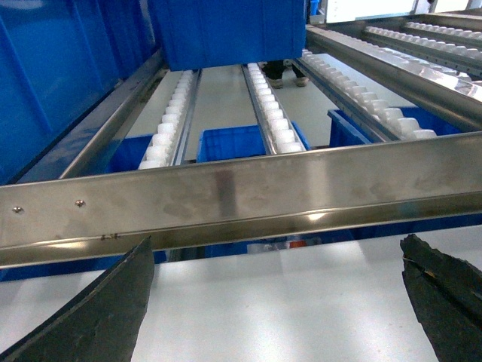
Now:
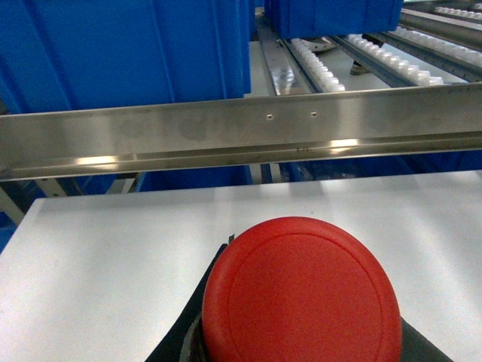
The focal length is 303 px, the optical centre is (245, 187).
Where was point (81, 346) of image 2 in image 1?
out of view
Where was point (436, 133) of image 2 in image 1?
[266, 214]
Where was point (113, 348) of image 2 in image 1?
out of view
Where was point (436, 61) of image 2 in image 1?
[333, 93]
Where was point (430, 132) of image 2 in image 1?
[257, 214]
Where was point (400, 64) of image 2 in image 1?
[269, 105]
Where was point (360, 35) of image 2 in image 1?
[264, 62]
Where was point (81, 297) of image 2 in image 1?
out of view
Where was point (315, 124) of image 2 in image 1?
[89, 214]
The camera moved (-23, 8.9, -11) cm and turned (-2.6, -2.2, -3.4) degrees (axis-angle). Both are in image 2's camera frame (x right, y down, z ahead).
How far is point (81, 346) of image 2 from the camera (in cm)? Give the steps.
Same point in image 1: out of view, so can't triangulate
Depth: about 35.7 cm
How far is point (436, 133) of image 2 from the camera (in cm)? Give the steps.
Same point in image 1: (266, 214)
Lens distortion: small
With the camera's turn undone = (266, 214) rotated by (2.6, 2.2, 3.4) degrees = (276, 202)
Disparity in x = 276 - 436 = -160 px
Pixels from centre = 276 - 245 = 31 px
Depth = (focal length * move right - pixels from centre * move ahead) / disparity = (303 * (-23) - 31 * (-11)) / (-160) = (-6969 - (-341)) / (-160) = -6628 / (-160) = 41.4 cm
